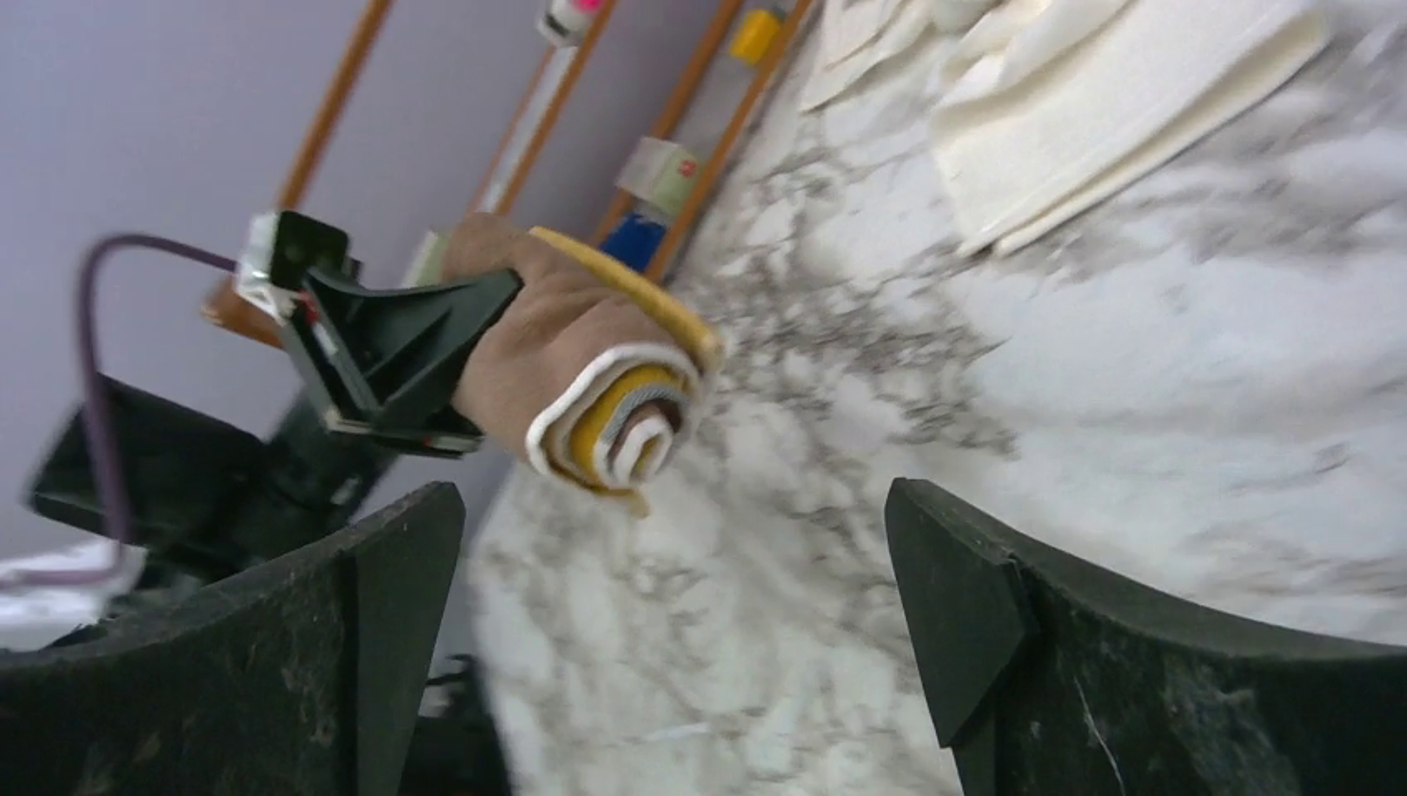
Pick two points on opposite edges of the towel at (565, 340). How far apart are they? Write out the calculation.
Actual span ≈ 9.2 cm
Edges: (499, 442), (615, 264)
Apparent span = √((615 − 499)² + (442 − 264)²) = 212 px
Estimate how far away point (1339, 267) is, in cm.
23.7
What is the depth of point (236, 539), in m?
0.352
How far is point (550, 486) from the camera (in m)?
0.711
